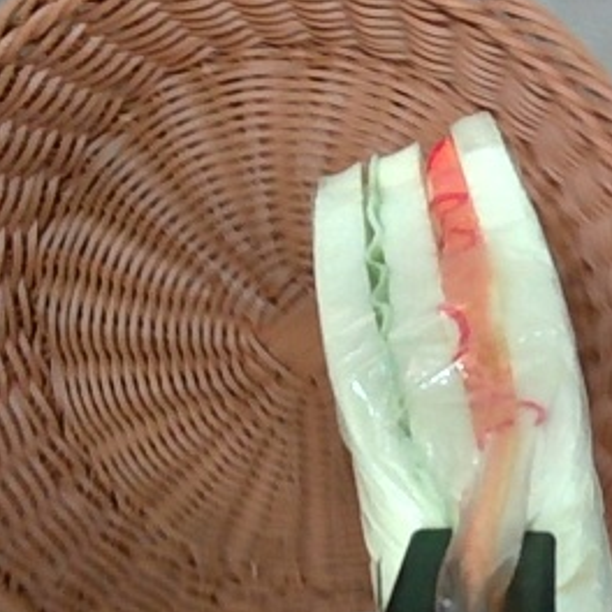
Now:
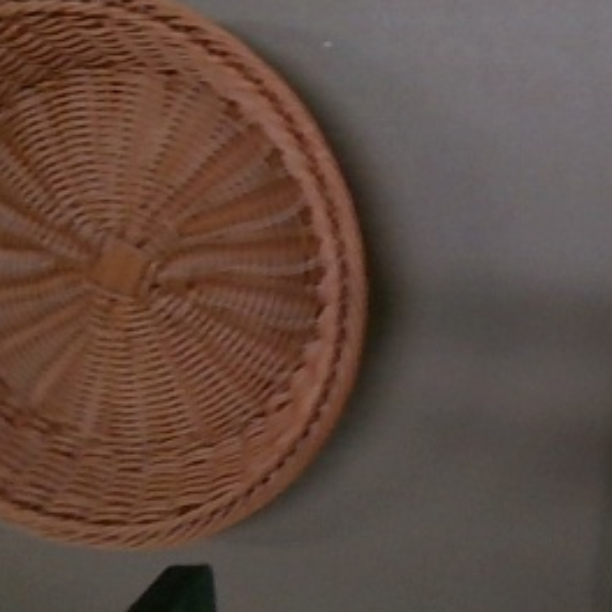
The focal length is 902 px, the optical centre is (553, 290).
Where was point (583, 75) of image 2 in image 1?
out of view
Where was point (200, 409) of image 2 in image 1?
[335, 548]
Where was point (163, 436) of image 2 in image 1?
[267, 565]
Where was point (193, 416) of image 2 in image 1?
[321, 553]
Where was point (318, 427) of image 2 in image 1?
out of view
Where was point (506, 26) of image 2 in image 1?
out of view
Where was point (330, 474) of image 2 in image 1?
out of view
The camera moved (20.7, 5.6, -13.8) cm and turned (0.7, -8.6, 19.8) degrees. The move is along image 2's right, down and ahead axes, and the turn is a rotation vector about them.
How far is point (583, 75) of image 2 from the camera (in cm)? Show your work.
Same point in image 1: out of view, so can't triangulate
Estimated depth ~ 47.4 cm
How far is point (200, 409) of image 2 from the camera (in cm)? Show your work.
Same point in image 1: (335, 548)
Lens distortion: small
Without the rotation = (335, 548) rotated by (-0.7, 8.6, -19.8) degrees = (571, 590)
Shift in x = 571 - 200 = 371 px
Pixels from centre = 571 - 553 = 18 px
Depth = (focal length * move right - pixels from centre * move ahead) / shift = (902 * 20.7 - 18 * (-13.8)) / 371 = (18671.4 - (-248.4)) / 371 = 18919.8 / 371 = 51.0 cm
